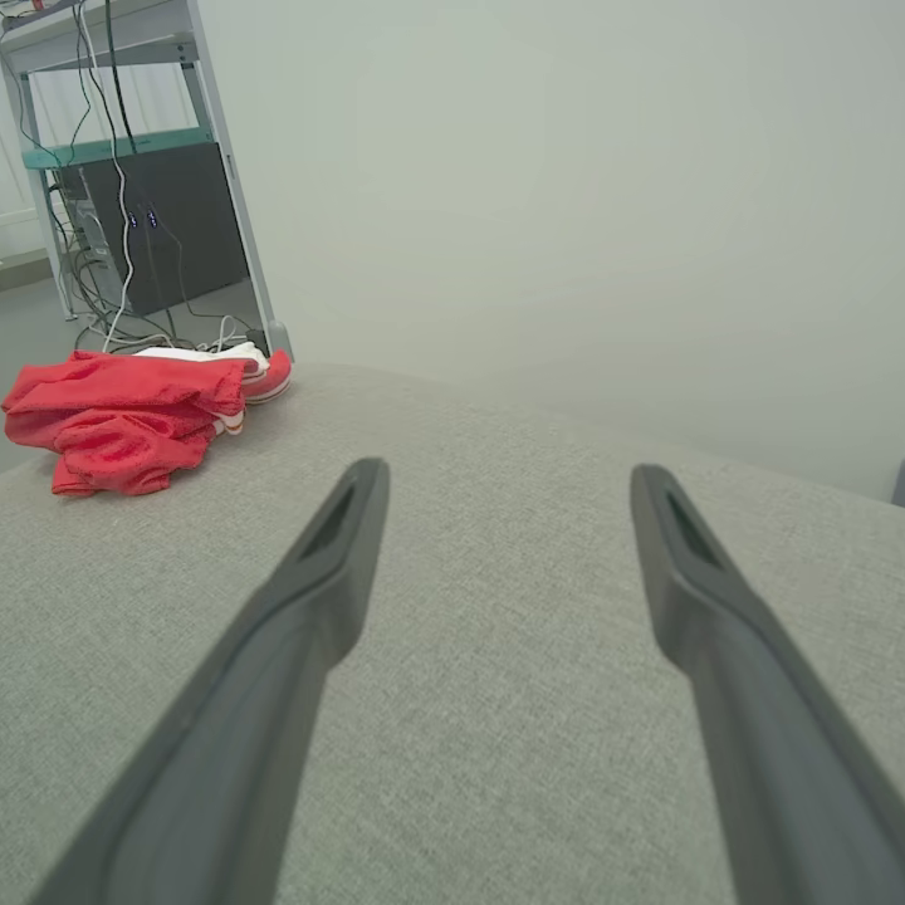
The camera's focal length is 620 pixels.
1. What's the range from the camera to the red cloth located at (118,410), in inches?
~15.1 in.
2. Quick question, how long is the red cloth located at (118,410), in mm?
~137 mm.
